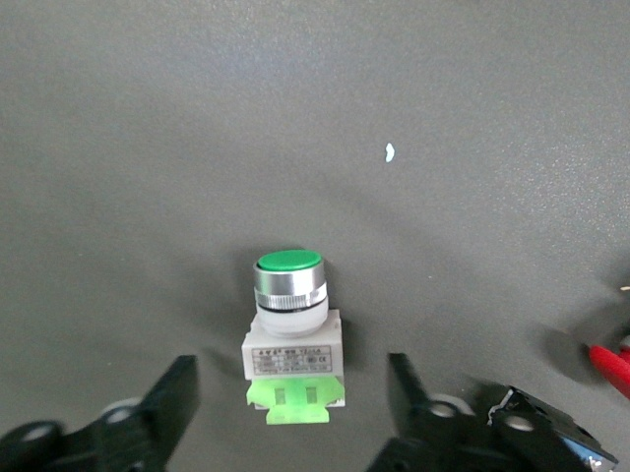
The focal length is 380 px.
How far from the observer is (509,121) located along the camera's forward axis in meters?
0.147

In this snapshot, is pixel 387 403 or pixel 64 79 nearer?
pixel 64 79

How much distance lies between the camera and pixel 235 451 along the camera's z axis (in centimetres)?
18.3

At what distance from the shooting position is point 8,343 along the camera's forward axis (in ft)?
0.567

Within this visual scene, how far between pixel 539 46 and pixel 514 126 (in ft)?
0.096

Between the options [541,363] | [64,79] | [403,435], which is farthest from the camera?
[541,363]

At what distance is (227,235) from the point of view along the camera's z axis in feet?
0.523

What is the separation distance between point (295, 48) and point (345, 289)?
3.84 inches

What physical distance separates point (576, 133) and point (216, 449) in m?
0.210

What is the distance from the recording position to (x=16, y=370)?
0.176 metres

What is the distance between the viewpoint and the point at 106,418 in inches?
4.24

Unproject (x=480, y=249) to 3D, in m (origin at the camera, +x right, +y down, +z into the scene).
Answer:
(0.068, 0.004, 0.158)

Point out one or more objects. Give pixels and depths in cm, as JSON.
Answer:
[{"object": "green-capped whitish button", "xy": [288, 339], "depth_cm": 14.0}]

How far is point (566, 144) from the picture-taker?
148mm

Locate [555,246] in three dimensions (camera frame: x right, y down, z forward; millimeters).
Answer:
(99, 3, 157)

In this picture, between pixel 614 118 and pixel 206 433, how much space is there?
22.1cm

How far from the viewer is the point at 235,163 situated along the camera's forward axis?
0.153m

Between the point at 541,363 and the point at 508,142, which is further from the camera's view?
the point at 541,363
